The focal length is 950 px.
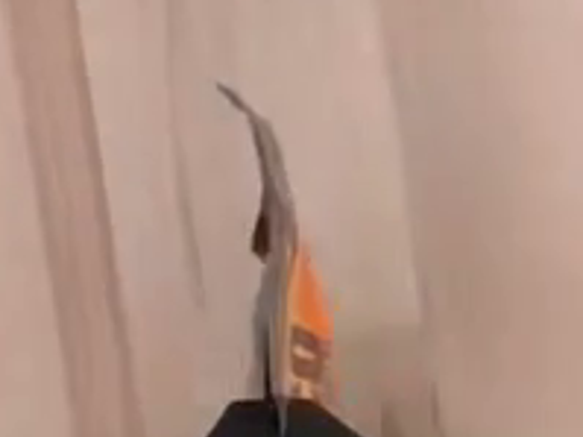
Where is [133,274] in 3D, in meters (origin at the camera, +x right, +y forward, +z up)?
(-0.052, 0.307, -0.018)

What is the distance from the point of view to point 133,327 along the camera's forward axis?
0.308 m

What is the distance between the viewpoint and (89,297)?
12.21 inches

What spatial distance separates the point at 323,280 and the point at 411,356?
35 mm

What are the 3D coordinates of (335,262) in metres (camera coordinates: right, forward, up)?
(0.013, 0.294, -0.014)

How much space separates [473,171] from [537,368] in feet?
0.198

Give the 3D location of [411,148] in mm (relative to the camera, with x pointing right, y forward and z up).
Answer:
(35, 289, 20)

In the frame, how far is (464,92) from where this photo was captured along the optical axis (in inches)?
11.24

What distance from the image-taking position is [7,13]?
313mm

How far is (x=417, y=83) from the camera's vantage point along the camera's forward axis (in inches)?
11.34

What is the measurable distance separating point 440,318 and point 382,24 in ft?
0.290

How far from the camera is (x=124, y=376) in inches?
12.14

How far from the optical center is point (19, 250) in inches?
12.38

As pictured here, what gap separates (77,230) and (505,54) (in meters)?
0.143

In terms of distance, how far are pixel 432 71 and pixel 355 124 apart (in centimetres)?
2.7

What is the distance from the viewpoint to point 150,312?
12.06 inches

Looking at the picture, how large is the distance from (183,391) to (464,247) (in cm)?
9.9

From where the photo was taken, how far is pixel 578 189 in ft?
0.920
